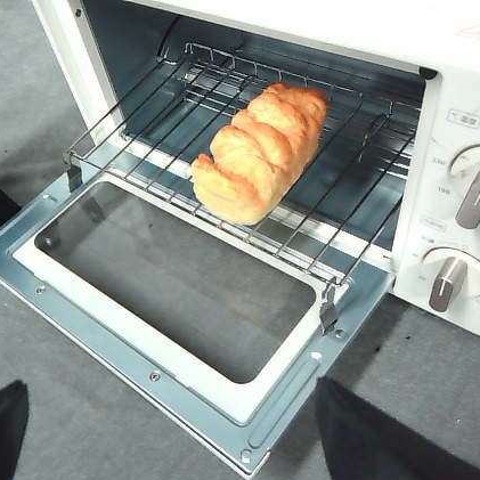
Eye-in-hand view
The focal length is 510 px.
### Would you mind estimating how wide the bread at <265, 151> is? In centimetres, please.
5.7 centimetres or so.

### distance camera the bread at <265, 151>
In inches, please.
I'd say 12.8 inches.

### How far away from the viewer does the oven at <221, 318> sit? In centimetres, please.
Looks like 40.5 centimetres.

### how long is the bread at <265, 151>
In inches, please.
That's around 4.4 inches.

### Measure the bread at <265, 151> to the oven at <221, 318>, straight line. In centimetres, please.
About 14.1 centimetres apart.

